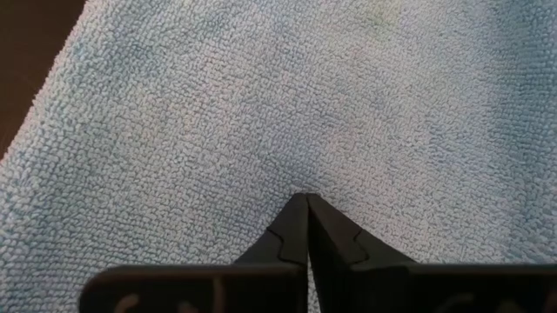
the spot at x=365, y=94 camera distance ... 11.8 cm
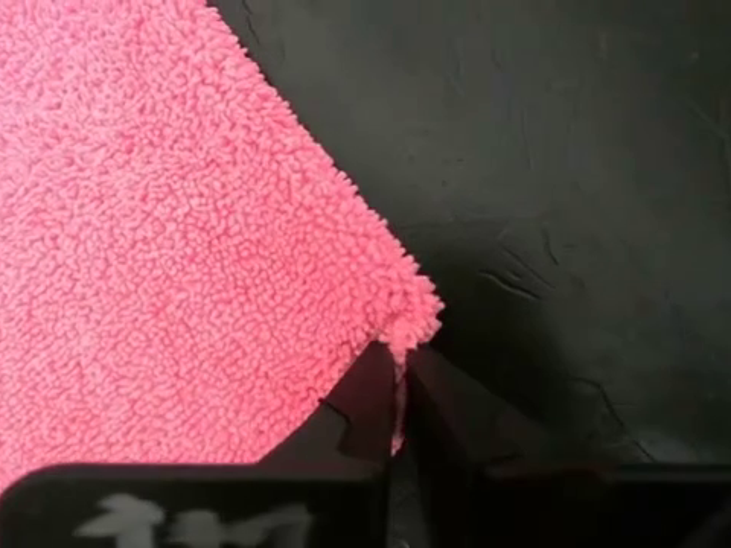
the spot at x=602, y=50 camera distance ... 10.2 cm
